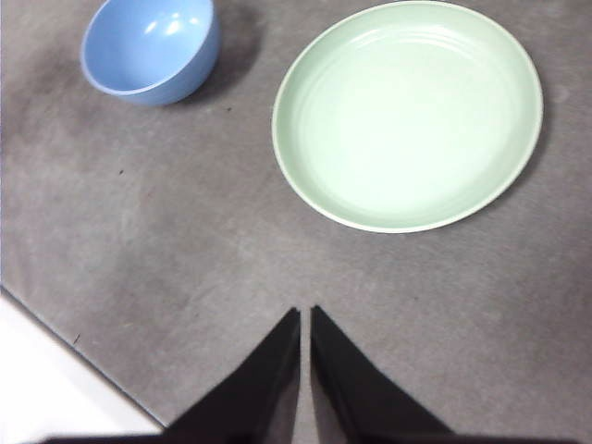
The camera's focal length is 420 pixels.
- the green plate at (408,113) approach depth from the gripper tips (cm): 24.6
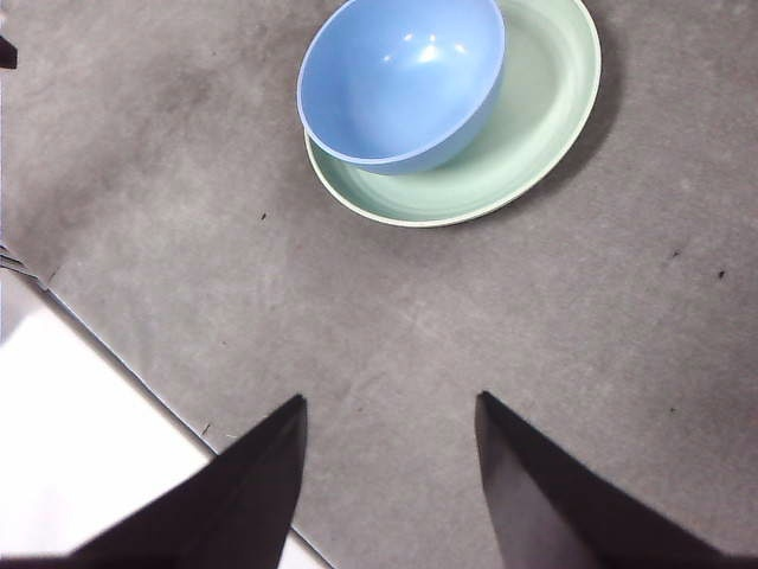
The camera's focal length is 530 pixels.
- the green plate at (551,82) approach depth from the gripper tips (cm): 26.2
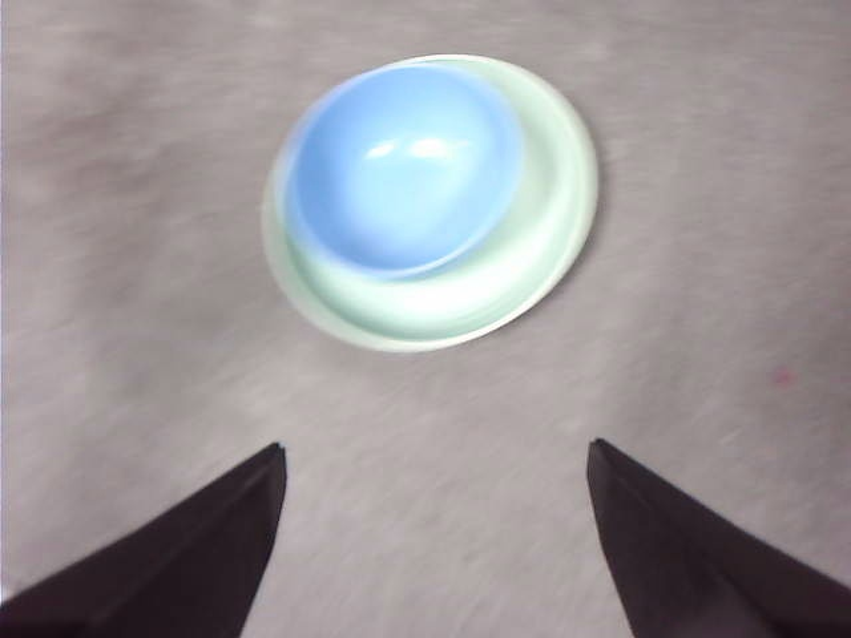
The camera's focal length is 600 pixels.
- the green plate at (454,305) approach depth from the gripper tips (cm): 24.2
